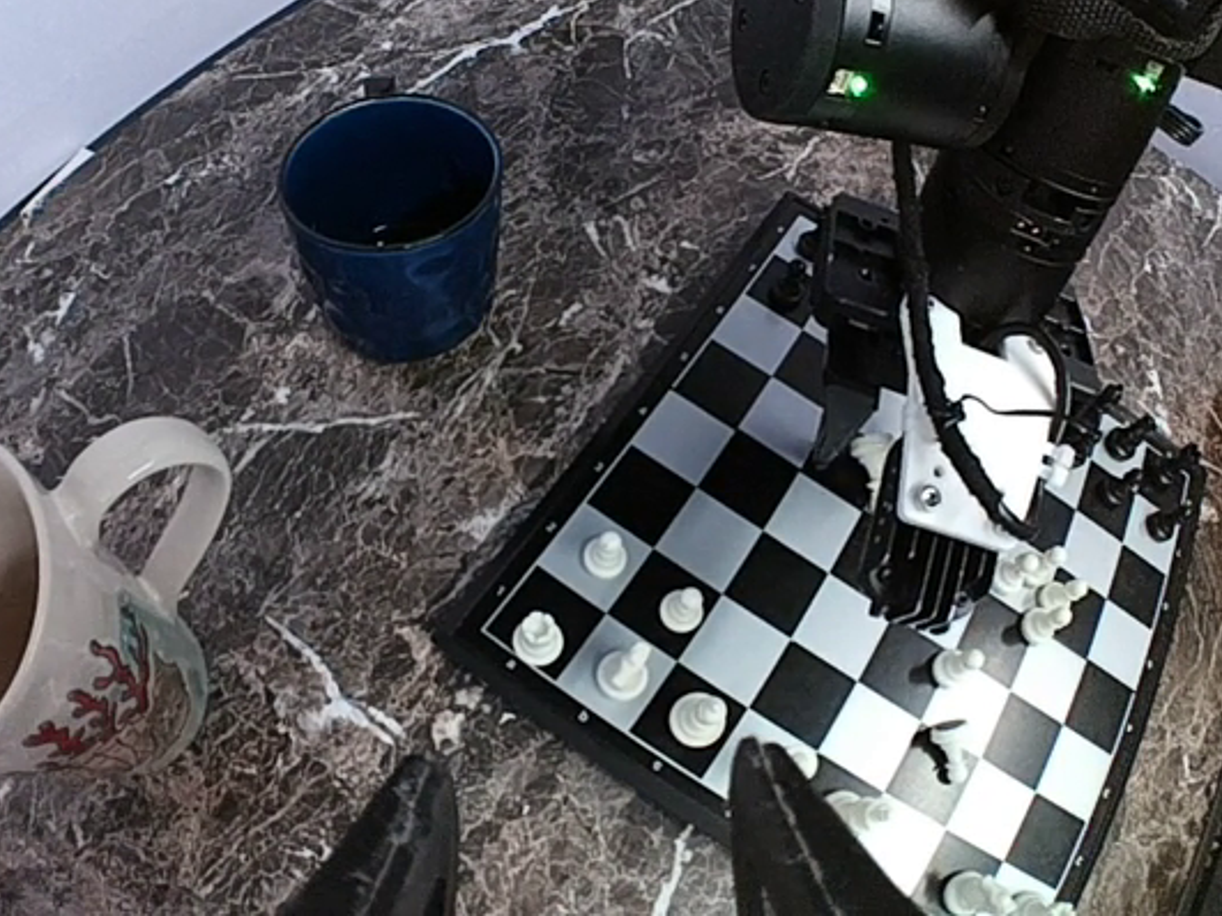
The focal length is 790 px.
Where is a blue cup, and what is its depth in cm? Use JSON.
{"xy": [390, 185], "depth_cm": 34.9}
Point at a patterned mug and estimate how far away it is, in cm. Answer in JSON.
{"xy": [60, 661], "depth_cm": 15.4}
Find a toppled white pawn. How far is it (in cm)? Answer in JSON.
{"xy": [537, 638], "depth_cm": 26.6}
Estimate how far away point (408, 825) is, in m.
0.076
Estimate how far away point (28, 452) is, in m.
0.307
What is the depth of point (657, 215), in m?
0.403
